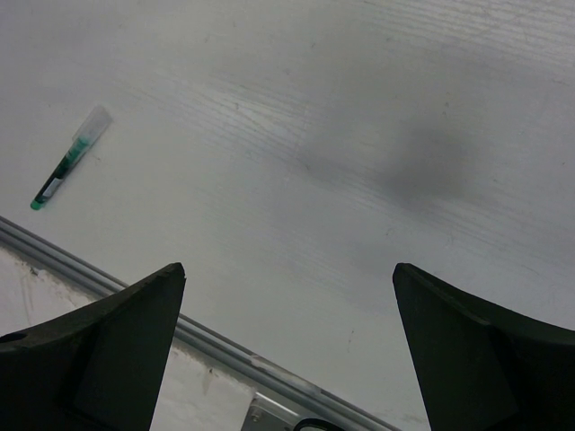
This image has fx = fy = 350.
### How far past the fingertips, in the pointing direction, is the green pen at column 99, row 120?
0.148 metres.

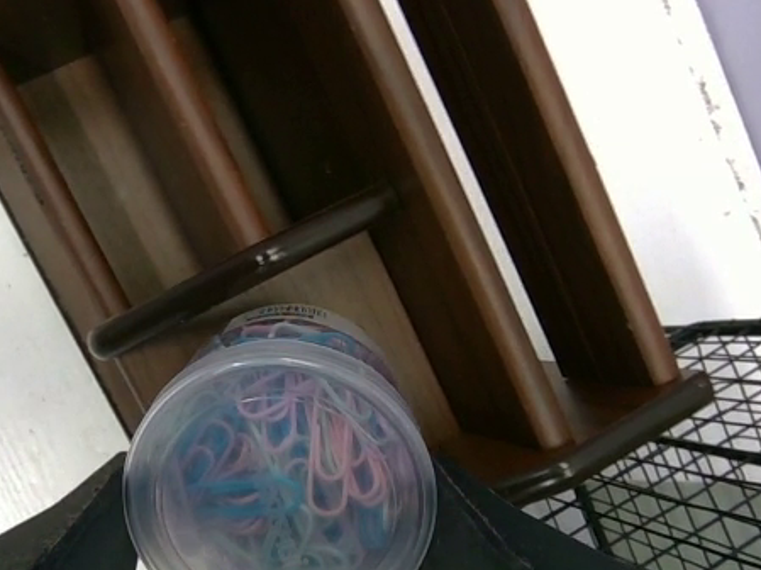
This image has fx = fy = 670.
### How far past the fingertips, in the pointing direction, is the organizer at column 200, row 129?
0.069 metres.

